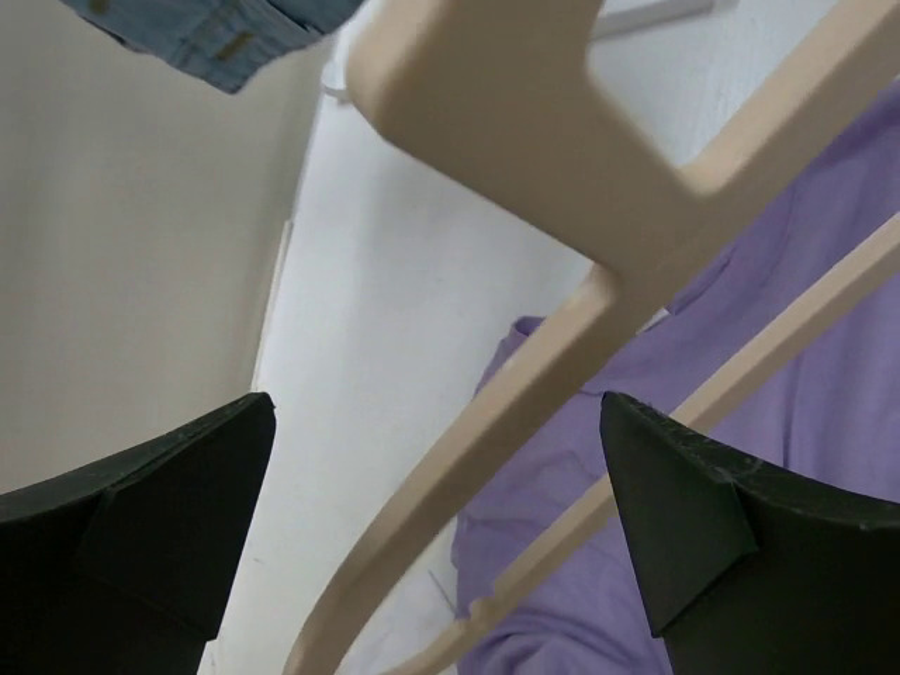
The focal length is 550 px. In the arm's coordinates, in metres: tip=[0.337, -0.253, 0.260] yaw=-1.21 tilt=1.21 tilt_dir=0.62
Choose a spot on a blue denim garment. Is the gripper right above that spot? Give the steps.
Blue denim garment: at (220, 41)
Going straight down, the gripper lands at: (668, 443)
Gap right in the image: about -0.153 m
Gap up in the image: about 0.210 m
Image right, in the arm's axes = (cos(yaw), sin(yaw)) = (cos(-1.21), sin(-1.21)) = (0.353, -0.936)
Image up, in the arm's axes = (-sin(yaw), cos(yaw)) = (0.936, 0.353)
Move = gap right * image right + gap up * image up = -0.153 * (0.353, -0.936) + 0.210 * (0.936, 0.353) = (0.143, 0.217) m
Target = tip + move = (0.337, -0.253) + (0.143, 0.217) = (0.480, -0.036) m
Distance to move = sqrt(0.143^2 + 0.217^2) = 0.260 m
Lined up (within 0.02 m)? 0.260 >= 0.02, so no
